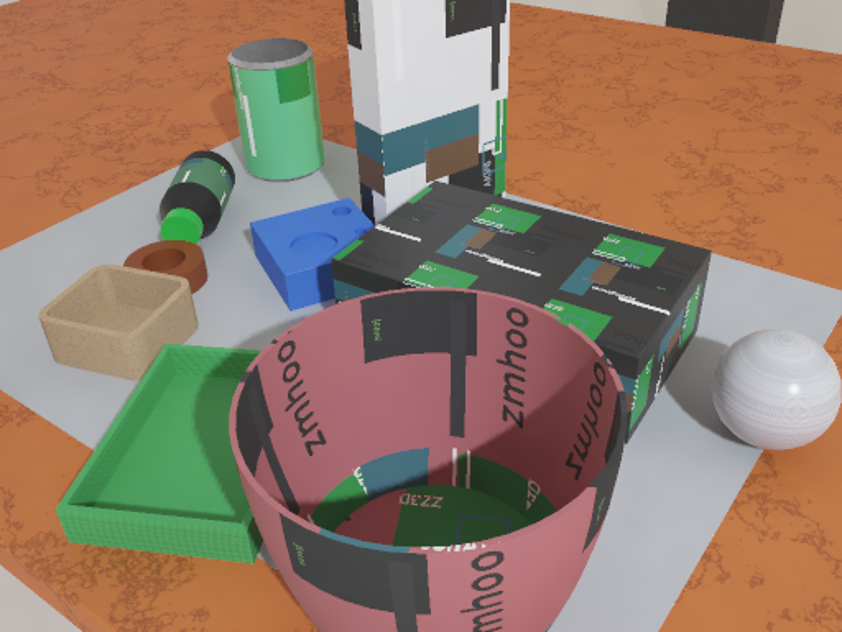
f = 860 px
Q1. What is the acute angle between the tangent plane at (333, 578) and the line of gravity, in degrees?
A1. 5

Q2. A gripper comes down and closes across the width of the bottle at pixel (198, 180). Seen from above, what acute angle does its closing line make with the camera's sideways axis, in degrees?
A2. 2

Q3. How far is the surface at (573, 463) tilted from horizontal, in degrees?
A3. 79

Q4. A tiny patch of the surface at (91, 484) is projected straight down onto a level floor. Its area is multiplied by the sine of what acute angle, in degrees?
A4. 1

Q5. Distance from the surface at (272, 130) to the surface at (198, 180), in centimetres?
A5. 9.5

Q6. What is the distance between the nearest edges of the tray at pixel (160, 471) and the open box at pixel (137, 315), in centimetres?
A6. 1.2

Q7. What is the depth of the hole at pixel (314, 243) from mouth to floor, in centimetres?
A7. 0.4

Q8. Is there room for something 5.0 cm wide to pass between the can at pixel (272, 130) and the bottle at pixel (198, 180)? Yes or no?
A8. no

